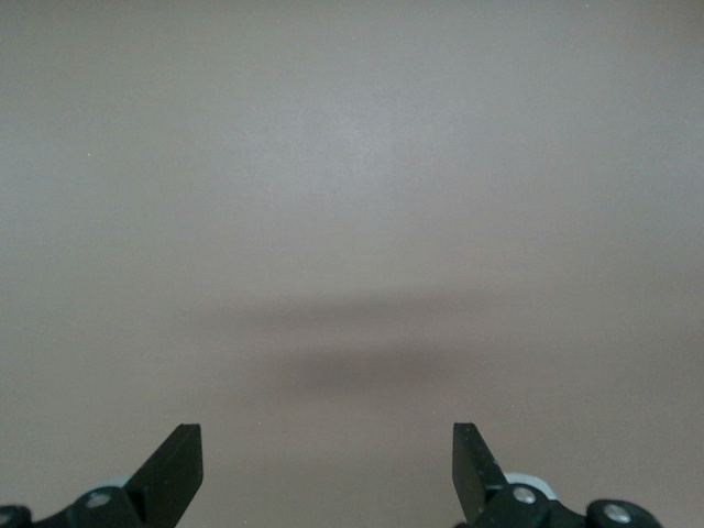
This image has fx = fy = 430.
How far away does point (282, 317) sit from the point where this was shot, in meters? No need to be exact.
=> 0.56 m
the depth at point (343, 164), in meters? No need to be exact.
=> 0.53 m
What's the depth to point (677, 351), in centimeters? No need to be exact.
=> 56 cm
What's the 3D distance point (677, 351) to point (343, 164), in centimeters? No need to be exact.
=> 50 cm
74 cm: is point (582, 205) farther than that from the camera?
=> No
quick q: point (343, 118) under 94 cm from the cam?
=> Yes
